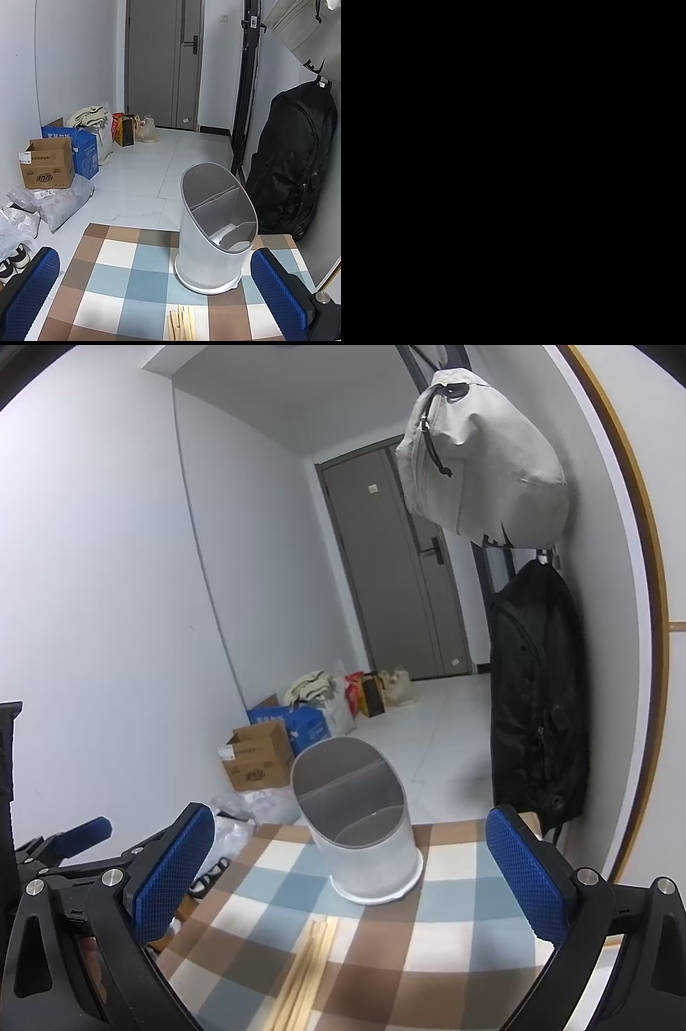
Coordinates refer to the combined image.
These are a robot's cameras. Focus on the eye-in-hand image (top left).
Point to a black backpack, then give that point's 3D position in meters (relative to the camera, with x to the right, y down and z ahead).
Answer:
(290,164), at (0.266, -0.016, 0.450)

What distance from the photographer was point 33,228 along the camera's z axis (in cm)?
90.8

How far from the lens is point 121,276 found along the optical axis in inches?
12.99

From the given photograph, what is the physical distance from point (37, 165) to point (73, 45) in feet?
3.269

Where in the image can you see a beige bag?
[323,22]

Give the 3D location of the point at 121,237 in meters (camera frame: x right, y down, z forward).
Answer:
(-0.094, 0.128, 0.413)

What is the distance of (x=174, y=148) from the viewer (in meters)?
2.032

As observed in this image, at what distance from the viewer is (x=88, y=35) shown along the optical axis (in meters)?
1.554

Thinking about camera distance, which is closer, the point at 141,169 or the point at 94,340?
the point at 94,340

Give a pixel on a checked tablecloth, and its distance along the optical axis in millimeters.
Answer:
(118, 289), 307 millimeters

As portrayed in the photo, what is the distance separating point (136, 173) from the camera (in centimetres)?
155.5

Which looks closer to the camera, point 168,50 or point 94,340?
point 94,340

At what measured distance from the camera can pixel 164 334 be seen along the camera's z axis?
0.244m

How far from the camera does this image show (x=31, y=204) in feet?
3.147

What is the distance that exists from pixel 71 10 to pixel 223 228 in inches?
68.28

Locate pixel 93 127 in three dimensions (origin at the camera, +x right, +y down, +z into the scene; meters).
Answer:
(-0.501, -0.289, 1.402)

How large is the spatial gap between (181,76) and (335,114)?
212.6 centimetres

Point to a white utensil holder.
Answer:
(215, 230)

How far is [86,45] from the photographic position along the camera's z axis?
1580mm

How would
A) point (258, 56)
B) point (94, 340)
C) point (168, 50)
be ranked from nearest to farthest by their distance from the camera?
point (94, 340)
point (258, 56)
point (168, 50)

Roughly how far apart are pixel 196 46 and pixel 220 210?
2.304m

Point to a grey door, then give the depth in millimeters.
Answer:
[166,48], 2203 millimeters
